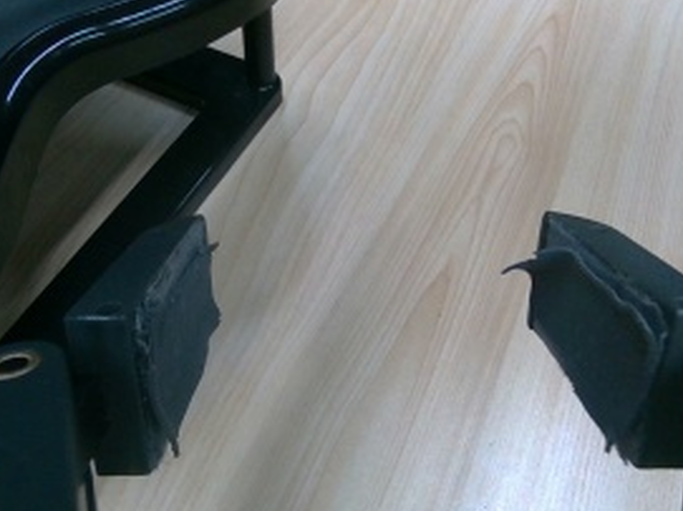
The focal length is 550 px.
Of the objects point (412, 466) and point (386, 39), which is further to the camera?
point (386, 39)

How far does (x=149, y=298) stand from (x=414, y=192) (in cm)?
22.6

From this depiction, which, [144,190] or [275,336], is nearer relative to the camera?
[275,336]

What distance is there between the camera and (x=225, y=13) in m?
0.204

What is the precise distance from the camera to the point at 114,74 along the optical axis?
190 mm

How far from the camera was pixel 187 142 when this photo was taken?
11.25 inches

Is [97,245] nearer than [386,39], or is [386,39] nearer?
[97,245]

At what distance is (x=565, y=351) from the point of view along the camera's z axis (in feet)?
0.295

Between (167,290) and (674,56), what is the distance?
405mm

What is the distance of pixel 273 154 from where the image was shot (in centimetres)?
29.8

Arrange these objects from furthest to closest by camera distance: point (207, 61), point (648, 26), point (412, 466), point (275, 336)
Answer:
1. point (648, 26)
2. point (207, 61)
3. point (275, 336)
4. point (412, 466)

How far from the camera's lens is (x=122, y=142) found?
0.296 metres

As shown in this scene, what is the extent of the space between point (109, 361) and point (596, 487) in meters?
0.212

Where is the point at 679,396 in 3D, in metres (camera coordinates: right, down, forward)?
(0.043, 0.018, 0.070)

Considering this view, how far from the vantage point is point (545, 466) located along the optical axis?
0.221m

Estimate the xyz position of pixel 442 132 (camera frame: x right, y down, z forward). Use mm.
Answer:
(58, -71, 315)

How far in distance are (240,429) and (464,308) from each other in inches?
4.52

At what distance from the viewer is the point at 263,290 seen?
0.832 ft

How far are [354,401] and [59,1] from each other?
18.7 centimetres

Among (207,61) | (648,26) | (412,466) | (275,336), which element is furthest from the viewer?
(648,26)

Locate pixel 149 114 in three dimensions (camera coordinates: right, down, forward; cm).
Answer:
(-10.9, -8.0, 30.8)

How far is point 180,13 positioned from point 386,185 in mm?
138

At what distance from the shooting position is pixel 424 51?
1.156 feet
